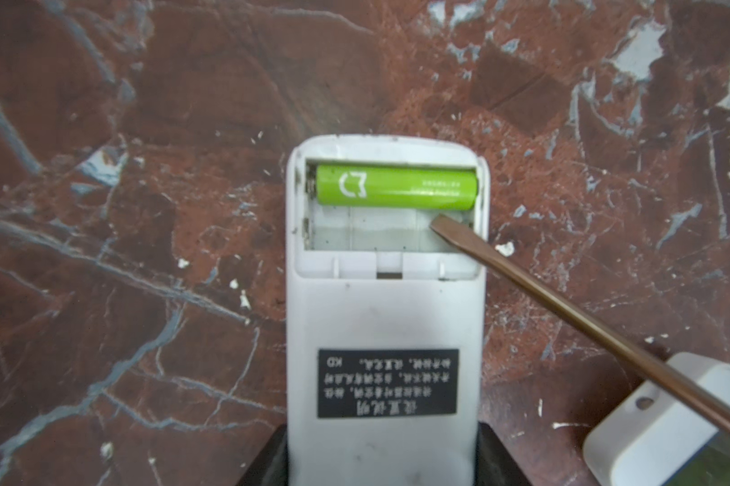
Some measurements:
* **the remote control @ (x=384, y=318) offset from fingertips (millimetres):** right by 0 / up by 43 / forward by 2
